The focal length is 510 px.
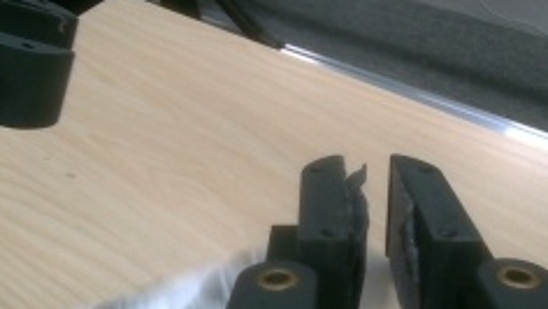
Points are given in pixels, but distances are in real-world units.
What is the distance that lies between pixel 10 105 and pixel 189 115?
0.29 metres

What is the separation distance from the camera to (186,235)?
351 millimetres

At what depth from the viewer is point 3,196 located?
40.1cm

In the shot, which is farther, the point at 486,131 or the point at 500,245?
the point at 486,131

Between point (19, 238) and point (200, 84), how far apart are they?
18.7cm

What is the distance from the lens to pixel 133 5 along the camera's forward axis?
1.837 ft

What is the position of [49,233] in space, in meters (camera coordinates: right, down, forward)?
(-0.157, 0.056, 0.371)

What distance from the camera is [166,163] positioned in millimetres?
399

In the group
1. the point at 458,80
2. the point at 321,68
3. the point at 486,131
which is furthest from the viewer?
the point at 458,80

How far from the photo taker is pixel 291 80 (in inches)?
17.47

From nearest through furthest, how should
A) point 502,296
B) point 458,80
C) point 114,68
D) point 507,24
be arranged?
point 502,296, point 114,68, point 458,80, point 507,24

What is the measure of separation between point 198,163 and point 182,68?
0.12 meters

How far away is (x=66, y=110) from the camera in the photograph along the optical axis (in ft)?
1.51

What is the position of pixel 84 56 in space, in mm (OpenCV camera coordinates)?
(-182, -94, 509)

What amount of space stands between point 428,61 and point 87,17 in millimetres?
1032

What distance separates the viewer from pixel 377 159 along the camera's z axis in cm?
37.0

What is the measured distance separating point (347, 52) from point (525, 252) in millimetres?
1212

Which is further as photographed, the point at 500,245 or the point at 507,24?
the point at 507,24

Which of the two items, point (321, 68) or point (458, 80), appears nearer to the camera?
point (321, 68)

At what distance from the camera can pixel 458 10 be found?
1499mm

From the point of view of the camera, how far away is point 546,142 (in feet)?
3.68

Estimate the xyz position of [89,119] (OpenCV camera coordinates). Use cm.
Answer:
(-15.6, -3.0, 44.7)

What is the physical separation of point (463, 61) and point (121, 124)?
1.15 meters
